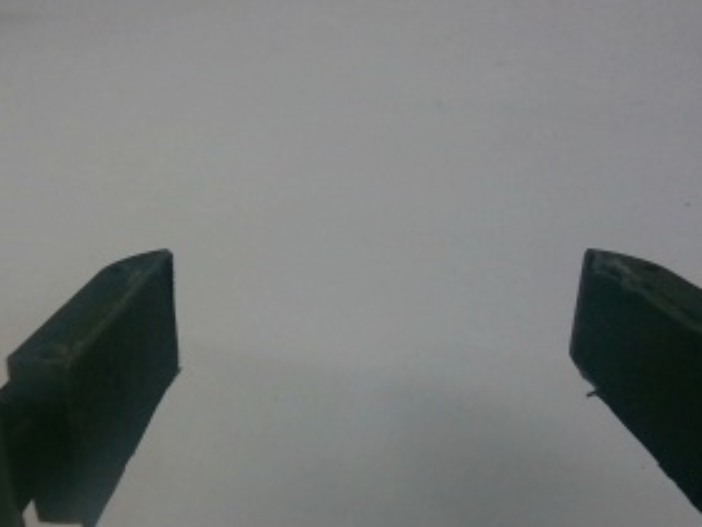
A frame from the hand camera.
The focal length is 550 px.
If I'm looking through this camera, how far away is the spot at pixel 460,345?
19.2 centimeters
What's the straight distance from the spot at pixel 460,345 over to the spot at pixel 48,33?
39.0 centimeters
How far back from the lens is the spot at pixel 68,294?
22.3 centimeters
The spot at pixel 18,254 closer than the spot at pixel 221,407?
no
